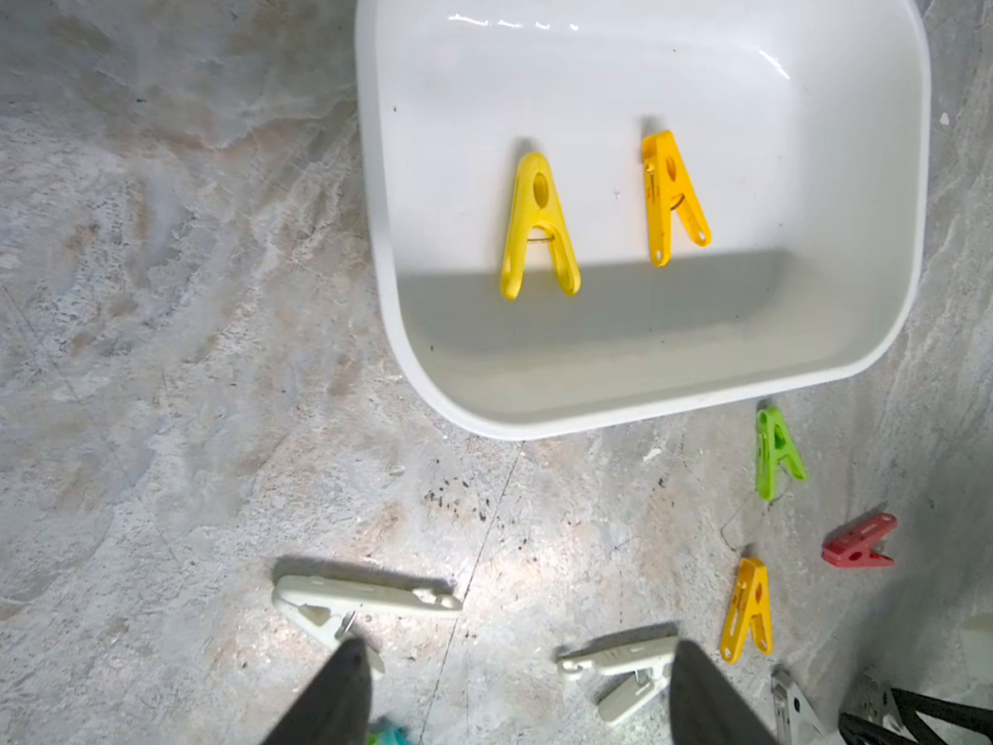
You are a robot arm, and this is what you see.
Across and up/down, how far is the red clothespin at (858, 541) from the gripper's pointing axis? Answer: 8 inches right, then 7 inches down.
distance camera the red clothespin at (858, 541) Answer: 14 inches.
